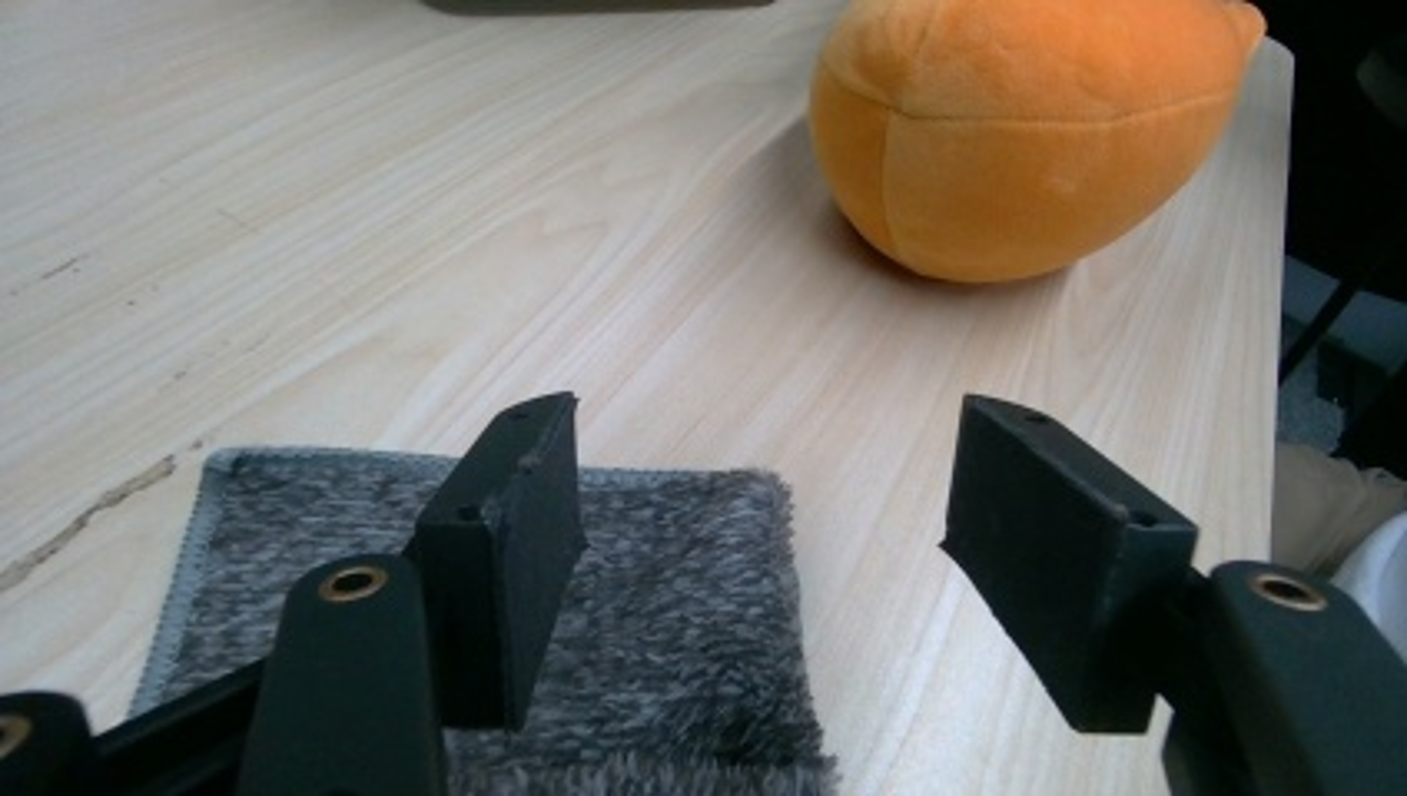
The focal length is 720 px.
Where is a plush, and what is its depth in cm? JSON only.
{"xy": [1013, 134], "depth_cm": 19.7}
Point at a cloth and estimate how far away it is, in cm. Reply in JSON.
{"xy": [665, 631], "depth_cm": 14.4}
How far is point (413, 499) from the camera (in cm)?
17.6
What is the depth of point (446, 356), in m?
0.21
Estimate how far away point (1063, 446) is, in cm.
8.5
